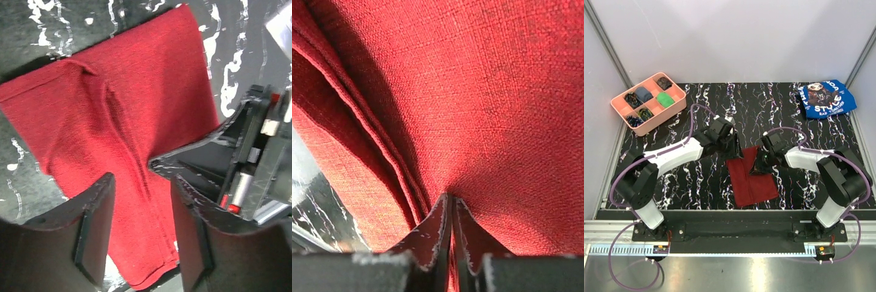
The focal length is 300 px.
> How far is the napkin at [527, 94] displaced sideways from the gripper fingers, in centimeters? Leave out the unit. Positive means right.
+2.6
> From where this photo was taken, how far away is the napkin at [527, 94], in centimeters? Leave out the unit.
9.7
